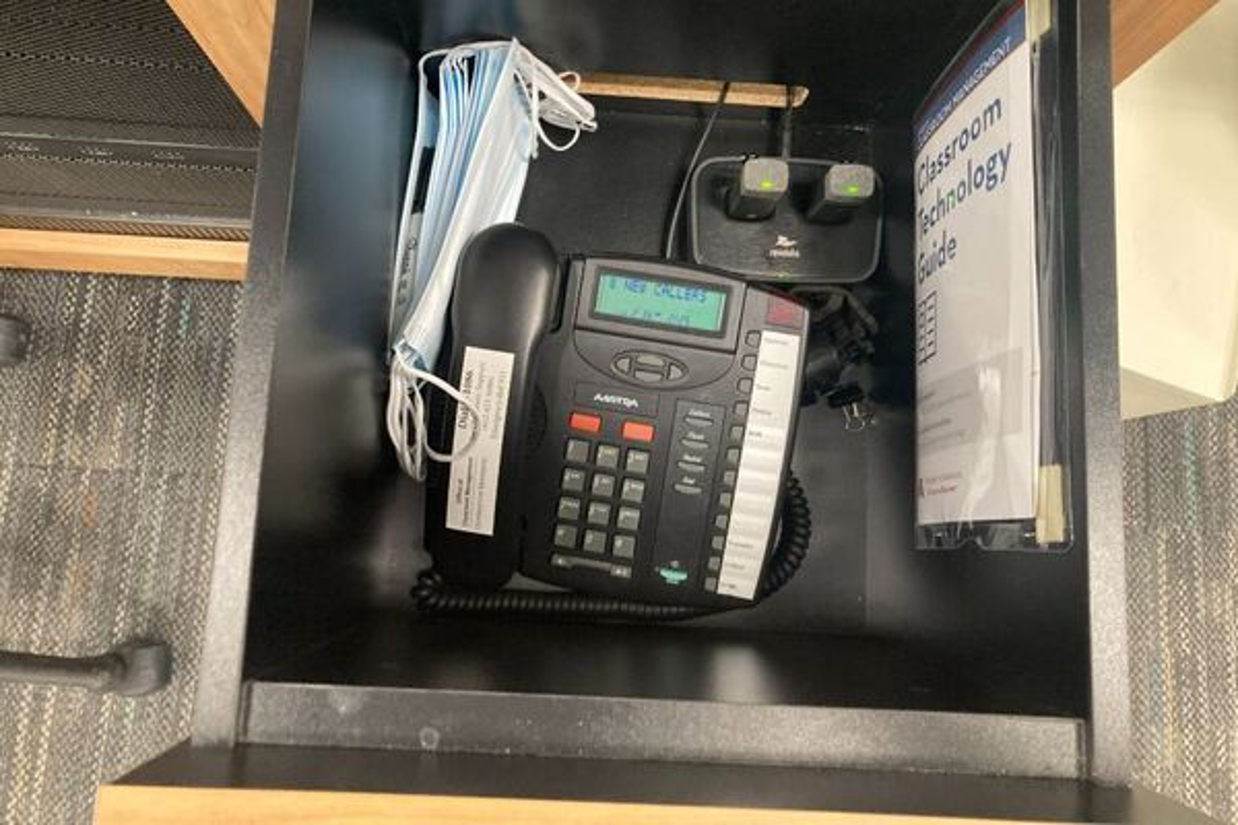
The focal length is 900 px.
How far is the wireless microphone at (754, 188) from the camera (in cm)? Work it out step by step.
Edge pixels: (758, 157), (758, 221)
Physical size parallel to the image plane: about 4.9 cm
Apparent size = 221 - 157 = 64 px
Distance = focal length * physical size / apparent size = 900 * 4.9 / 64 = 68.9 cm
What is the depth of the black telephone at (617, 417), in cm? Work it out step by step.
Edge pixels: (636, 257), (593, 595)
Physical size parallel to the image plane: about 24.3 cm
Apparent size = sqrt((636 - 593)^2 + (595 - 257)^2) = 341 px
Distance = focal length * physical size / apparent size = 900 * 24.3 / 341 = 64.1 cm
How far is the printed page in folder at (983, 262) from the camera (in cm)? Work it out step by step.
Edge pixels: (980, 32), (986, 521)
Physical size parallel to the image plane: about 29.6 cm
Apparent size = sqrt((986 - 980)^2 + (521 - 32)^2) = 489 px
Distance = focal length * physical size / apparent size = 900 * 29.6 / 489 = 54.5 cm
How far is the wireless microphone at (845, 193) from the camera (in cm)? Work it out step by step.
Edge pixels: (812, 193), (875, 193)
Physical size parallel to the image plane: about 4.8 cm
Apparent size = 875 - 812 = 63 px
Distance = focal length * physical size / apparent size = 900 * 4.8 / 63 = 68.6 cm
